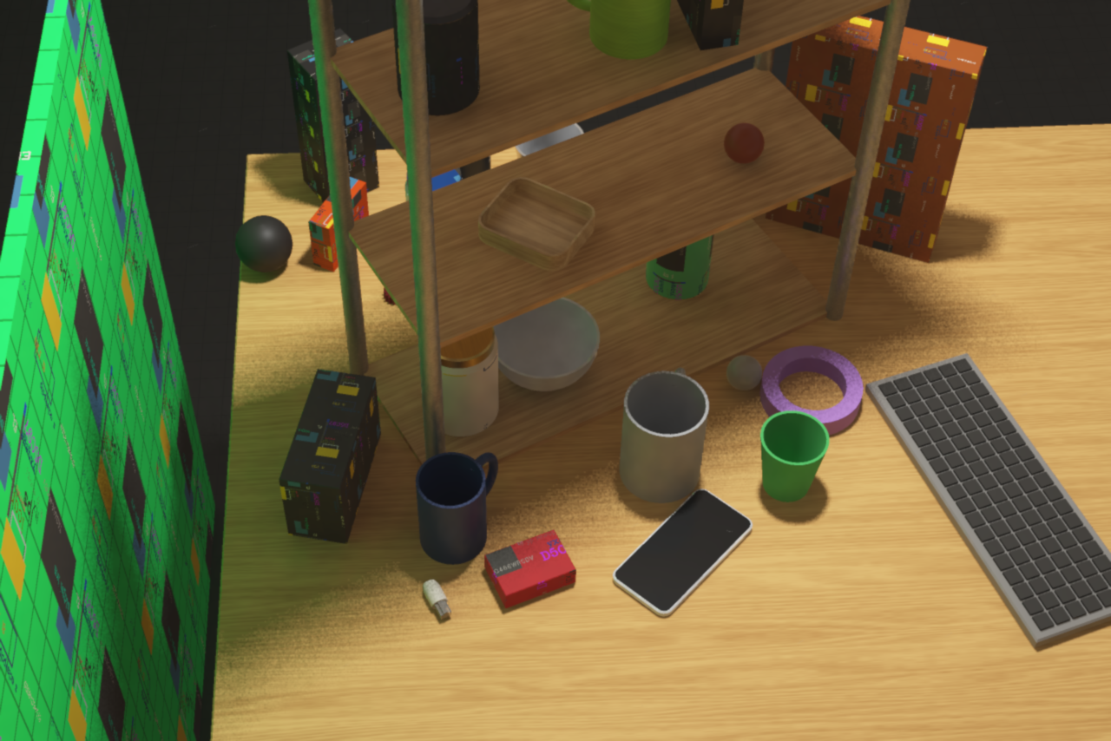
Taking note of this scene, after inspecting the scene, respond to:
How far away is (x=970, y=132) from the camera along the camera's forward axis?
2.24 meters

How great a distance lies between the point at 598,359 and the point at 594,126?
1.46m

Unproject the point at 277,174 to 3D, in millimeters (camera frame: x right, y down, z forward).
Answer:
(-346, -243, 2167)

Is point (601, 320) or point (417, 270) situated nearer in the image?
point (417, 270)

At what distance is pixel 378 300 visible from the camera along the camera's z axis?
203.4cm

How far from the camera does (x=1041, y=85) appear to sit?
136.16 inches

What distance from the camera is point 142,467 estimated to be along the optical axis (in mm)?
2149

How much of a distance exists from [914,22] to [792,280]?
5.585 feet

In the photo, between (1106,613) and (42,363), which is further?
(1106,613)

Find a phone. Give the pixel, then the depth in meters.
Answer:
(682, 552), 1.804 meters

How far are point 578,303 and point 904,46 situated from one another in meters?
0.47

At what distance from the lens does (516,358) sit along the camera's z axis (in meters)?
1.96

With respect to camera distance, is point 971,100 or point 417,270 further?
point 971,100

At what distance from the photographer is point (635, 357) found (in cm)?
197.4

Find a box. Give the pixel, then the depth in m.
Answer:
(331, 456), 1.763 m

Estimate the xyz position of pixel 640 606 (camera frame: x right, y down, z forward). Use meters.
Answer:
(0.086, 0.239, 1.771)

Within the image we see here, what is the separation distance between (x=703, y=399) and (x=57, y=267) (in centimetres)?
66.5

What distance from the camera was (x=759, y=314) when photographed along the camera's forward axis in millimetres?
2019

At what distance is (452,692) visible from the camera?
1.70 m
